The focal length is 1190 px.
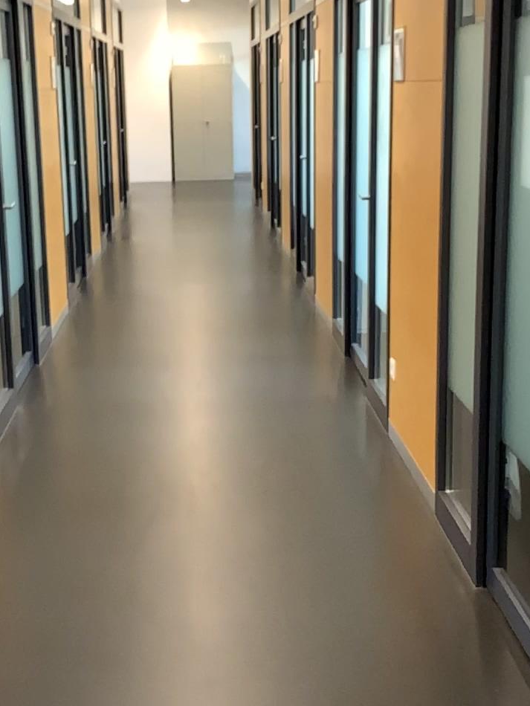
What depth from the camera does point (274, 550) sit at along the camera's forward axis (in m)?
4.12

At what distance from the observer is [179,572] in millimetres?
3937

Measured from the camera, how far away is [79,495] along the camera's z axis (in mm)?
4664

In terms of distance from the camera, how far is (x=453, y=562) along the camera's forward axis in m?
3.98

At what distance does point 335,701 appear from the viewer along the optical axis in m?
3.11

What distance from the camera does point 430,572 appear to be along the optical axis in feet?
12.8

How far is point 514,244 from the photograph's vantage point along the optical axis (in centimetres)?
337
